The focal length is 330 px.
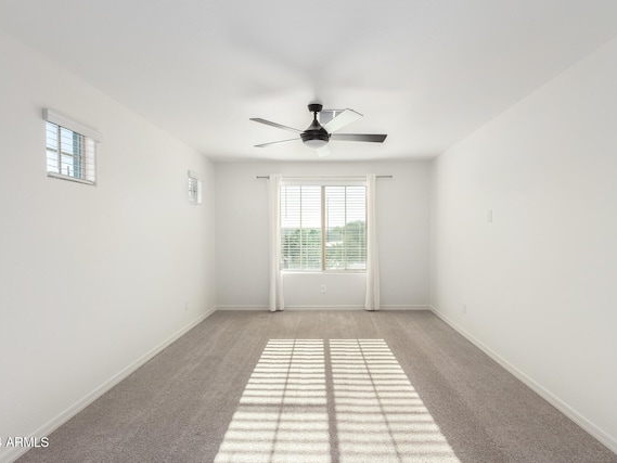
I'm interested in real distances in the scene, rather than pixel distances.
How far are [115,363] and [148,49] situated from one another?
8.33ft

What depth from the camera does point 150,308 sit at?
11.6 feet

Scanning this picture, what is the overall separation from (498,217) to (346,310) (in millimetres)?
2925

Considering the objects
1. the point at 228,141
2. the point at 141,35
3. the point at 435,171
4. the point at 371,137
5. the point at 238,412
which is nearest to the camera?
the point at 141,35

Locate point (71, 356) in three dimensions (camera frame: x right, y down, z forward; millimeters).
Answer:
(-1700, 895, 2430)

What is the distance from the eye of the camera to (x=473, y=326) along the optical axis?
3864 mm

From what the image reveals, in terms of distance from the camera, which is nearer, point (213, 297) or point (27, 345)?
point (27, 345)

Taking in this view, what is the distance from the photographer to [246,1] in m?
1.66

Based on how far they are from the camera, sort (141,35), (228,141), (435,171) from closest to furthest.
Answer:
1. (141,35)
2. (228,141)
3. (435,171)

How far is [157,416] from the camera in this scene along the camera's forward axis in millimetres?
2410

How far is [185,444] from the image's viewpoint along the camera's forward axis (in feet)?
6.91

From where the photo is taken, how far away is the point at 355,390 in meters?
2.76

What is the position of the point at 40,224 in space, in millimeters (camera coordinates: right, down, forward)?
(-1725, -42, 2192)

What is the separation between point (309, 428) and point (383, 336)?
2.13 meters

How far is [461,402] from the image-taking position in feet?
8.24

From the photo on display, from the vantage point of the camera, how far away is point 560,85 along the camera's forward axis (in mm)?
2363

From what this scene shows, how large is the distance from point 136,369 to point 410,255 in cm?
415

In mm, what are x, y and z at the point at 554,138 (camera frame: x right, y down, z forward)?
(1870, -707, 2448)

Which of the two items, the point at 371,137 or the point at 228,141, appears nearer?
the point at 371,137

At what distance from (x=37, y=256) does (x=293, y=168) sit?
12.7ft

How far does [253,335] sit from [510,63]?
383 centimetres

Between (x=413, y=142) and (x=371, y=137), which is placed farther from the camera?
(x=413, y=142)

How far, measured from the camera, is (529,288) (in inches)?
109
